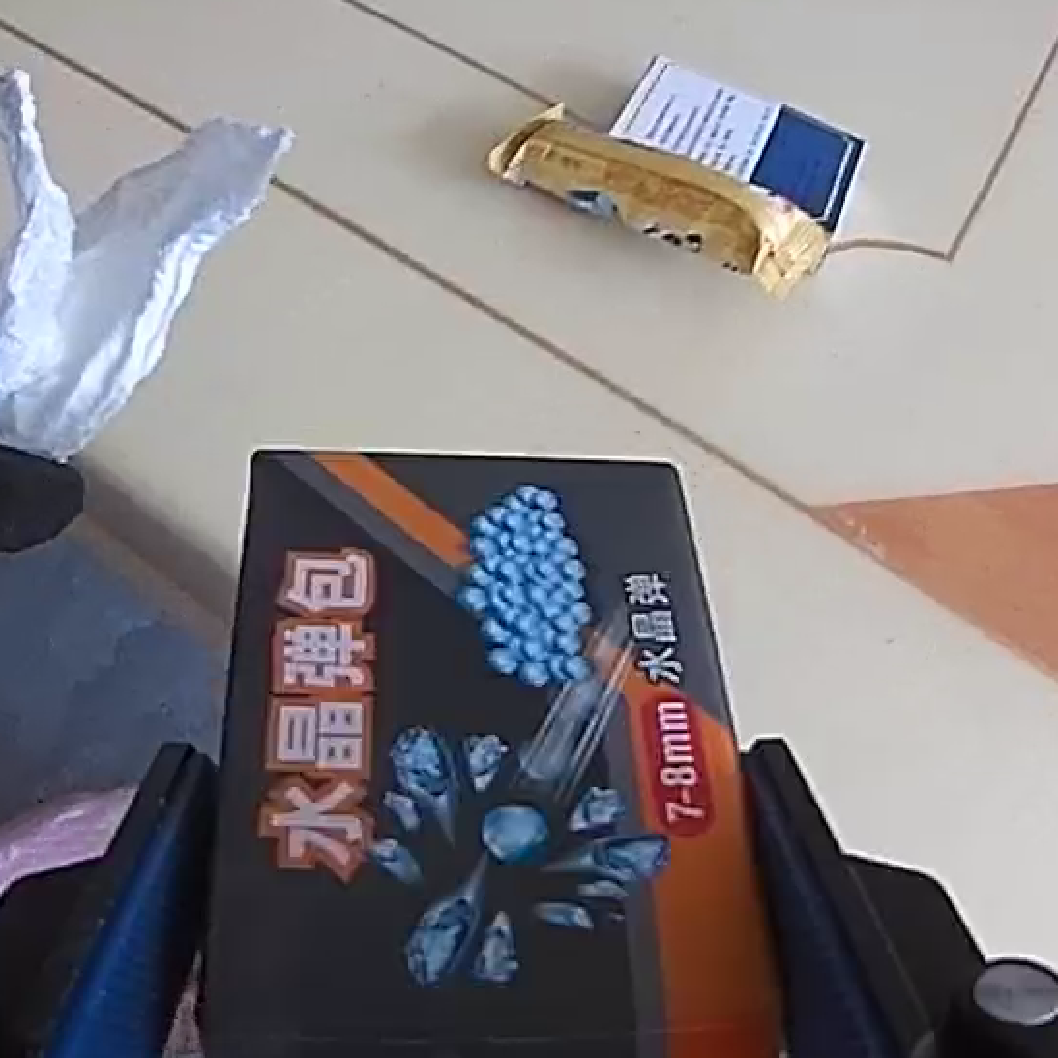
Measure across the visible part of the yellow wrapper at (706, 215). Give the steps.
True size ≈ 11.2 cm
Edge pixels: (514, 133), (819, 264)
Apparent size = √((819 − 514)² + (264 − 133)²) = 332 px
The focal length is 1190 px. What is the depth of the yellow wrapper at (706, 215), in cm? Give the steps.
Distance from the camera = focal length × true size ÷ apparent size = 1190 × 11.2 ÷ 332 = 40.1 cm
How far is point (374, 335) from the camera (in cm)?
36.7
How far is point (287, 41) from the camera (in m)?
0.443
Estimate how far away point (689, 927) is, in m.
0.098
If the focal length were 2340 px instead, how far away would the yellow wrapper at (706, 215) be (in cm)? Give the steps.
Distance from the camera = focal length × true size ÷ apparent size = 2340 × 11.2 ÷ 332 = 78.9 cm
